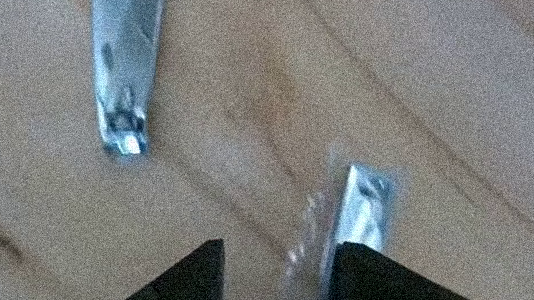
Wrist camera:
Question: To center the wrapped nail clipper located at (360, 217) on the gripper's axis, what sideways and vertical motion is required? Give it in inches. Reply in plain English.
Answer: To face the wrapped nail clipper located at (360, 217) head-on, the hand should translate 1.1in to the right and 0.2in up.

